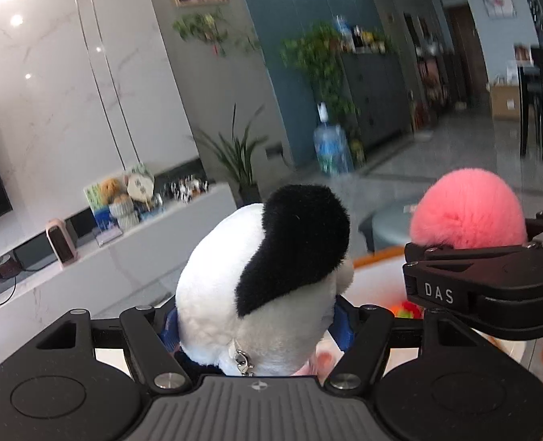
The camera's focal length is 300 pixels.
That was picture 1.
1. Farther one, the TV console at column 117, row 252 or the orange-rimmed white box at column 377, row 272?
the TV console
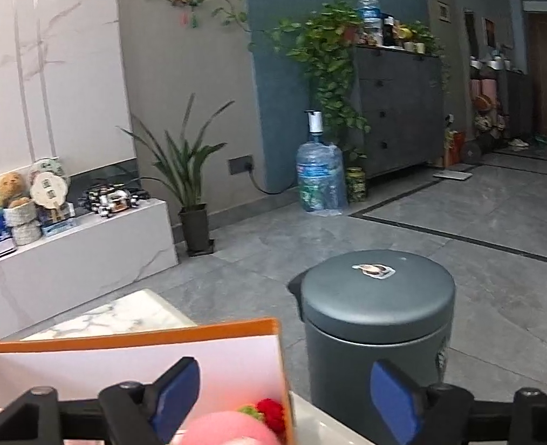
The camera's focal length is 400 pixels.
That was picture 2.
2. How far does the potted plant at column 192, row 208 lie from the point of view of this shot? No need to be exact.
approx. 1.8 meters
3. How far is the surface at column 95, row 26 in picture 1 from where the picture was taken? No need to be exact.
approx. 1.3 meters
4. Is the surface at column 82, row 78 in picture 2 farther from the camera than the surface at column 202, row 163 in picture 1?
no
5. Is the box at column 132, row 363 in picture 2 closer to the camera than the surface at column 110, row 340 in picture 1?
no
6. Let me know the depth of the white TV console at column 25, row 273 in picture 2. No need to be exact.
approx. 1.3 meters
